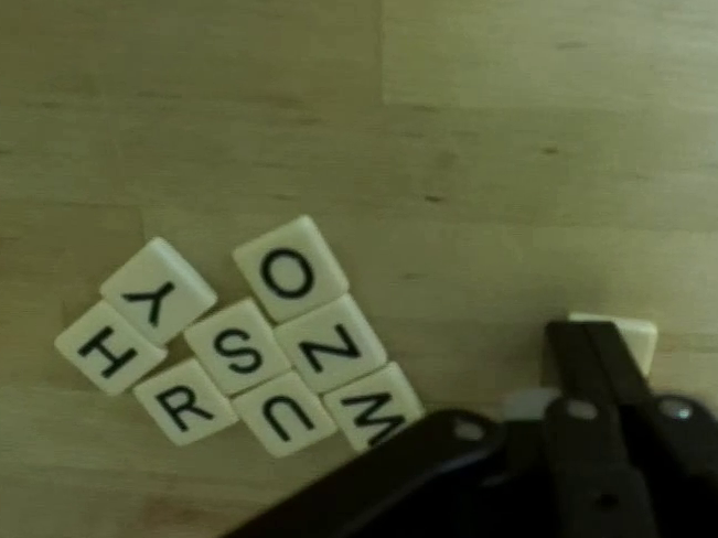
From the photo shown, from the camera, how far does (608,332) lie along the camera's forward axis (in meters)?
0.156

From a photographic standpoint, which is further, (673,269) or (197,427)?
(197,427)

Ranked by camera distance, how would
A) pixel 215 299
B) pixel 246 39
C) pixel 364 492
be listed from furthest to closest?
pixel 215 299, pixel 246 39, pixel 364 492

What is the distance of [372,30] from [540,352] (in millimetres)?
75

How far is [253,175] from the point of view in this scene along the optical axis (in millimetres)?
167

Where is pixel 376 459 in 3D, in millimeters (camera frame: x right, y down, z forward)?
(3, 27, 112)

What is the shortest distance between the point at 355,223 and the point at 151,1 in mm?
56

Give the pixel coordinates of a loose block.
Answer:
[638, 341]

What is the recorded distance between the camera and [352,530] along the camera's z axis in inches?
3.82

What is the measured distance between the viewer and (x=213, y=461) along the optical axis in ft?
0.650

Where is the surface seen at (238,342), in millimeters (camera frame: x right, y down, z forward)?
(-26, 16, 178)

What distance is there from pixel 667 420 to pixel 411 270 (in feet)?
0.215

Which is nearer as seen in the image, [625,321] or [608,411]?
[608,411]

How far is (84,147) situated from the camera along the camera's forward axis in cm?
17.0

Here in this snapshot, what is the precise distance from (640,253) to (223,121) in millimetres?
87

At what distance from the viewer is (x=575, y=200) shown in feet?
0.518

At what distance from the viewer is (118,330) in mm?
181

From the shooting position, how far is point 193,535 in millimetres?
209
